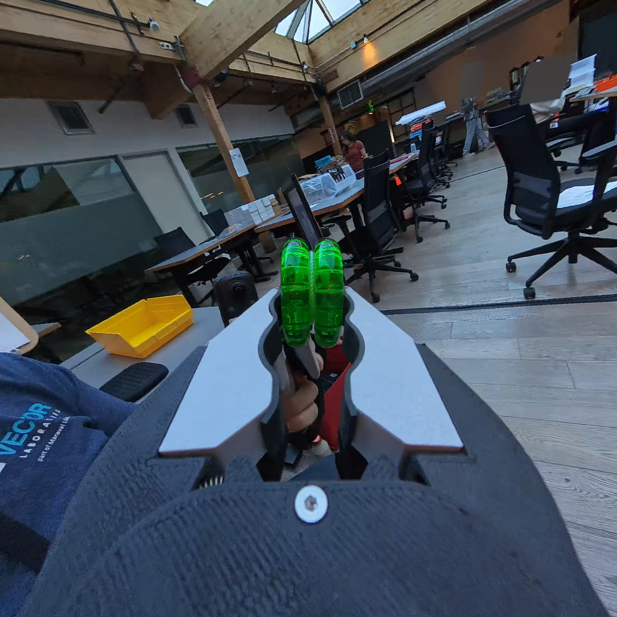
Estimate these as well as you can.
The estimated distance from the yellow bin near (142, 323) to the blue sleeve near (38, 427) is 2.9 feet.
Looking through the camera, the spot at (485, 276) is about 6.4 feet away.
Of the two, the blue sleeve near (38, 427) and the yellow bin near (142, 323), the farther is the yellow bin.
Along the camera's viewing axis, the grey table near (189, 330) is 2.9 feet out.
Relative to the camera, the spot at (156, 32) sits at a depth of 13.0 feet.
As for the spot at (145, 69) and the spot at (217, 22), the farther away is the spot at (145, 69).
